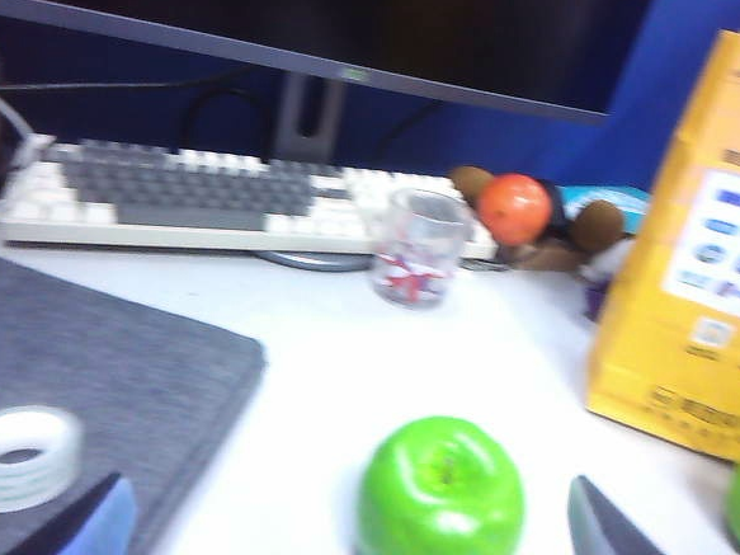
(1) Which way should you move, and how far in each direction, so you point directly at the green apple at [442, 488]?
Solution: 1.0in to the right and 5.1in down
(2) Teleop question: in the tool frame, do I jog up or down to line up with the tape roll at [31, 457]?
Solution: down
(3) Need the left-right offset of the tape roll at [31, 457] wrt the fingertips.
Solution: 6.1in to the left
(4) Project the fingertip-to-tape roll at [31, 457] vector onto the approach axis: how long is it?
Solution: 4.4in
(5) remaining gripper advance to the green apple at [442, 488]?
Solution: 4.0in
